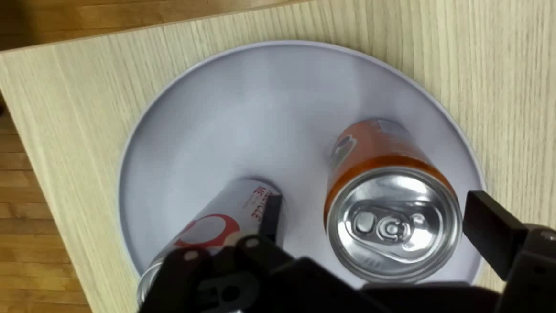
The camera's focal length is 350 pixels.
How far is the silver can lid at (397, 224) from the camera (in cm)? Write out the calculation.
Physical size ~ 5.5 cm
Edge pixels: (326, 224), (461, 224)
Size in the image = 461 - 326 = 135 px
Distance from the camera = focal length * physical size / size in the image = 350 * 5.5 / 135 = 14.3 cm
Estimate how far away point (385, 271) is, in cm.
15.2
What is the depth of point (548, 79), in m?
0.21
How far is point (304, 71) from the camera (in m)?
0.22
